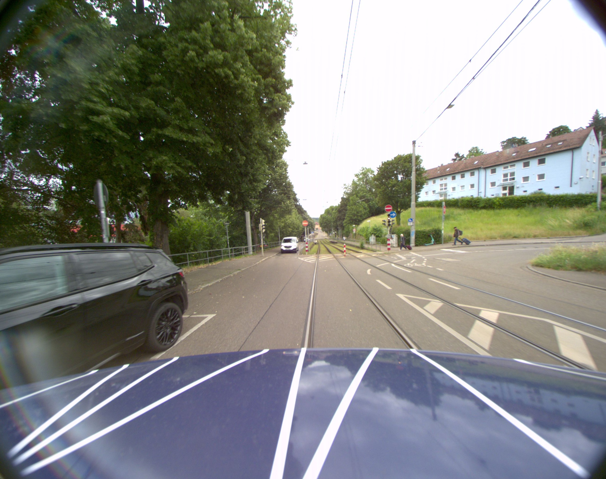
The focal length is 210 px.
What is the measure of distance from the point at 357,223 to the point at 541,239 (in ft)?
148

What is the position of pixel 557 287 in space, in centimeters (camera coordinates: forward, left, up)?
(627, -745, -135)

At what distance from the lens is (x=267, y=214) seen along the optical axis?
89.3 ft

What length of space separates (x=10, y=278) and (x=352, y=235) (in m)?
58.7

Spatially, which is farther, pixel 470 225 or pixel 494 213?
pixel 494 213

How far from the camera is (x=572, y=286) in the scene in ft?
20.7

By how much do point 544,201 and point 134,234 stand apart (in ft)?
165

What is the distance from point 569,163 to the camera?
35.1 metres

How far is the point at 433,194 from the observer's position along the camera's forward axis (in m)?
56.4

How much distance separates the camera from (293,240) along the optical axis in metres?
25.8

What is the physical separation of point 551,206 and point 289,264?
37.7m

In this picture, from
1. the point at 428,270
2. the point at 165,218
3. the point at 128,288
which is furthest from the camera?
the point at 428,270

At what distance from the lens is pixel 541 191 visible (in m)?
35.9

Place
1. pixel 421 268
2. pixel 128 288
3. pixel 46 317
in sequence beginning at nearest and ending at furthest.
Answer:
1. pixel 46 317
2. pixel 128 288
3. pixel 421 268

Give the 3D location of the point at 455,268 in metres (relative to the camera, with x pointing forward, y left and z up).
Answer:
(10.12, -7.19, -1.25)

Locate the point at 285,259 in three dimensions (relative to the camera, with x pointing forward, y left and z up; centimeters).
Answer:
(1820, 158, -150)

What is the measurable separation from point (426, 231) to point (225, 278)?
20274 mm

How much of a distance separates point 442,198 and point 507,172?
13392 mm

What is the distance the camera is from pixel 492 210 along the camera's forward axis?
33.5 meters

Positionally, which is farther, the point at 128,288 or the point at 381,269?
the point at 381,269

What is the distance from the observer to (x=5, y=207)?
10.0 meters

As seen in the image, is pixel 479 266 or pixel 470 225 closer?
pixel 479 266

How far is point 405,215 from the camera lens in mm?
46416
